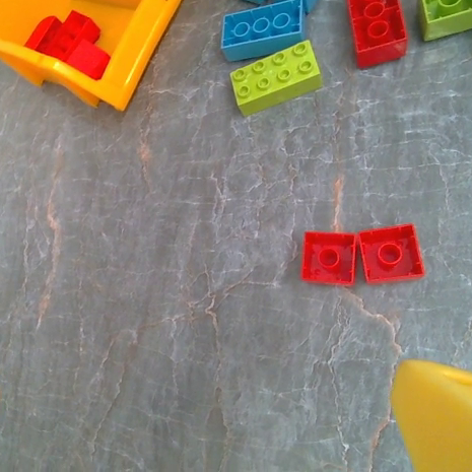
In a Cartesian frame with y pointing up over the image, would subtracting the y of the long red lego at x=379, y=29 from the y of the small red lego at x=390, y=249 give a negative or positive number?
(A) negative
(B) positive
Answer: (A)
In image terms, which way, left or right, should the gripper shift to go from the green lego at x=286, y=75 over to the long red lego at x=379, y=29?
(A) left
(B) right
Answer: (B)
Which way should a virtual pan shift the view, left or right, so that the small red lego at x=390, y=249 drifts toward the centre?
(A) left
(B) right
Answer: (B)
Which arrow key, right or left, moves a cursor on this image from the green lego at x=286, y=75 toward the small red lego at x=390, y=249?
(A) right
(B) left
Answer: (A)
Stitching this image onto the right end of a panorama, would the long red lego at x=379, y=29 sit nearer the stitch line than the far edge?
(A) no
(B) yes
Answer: (A)
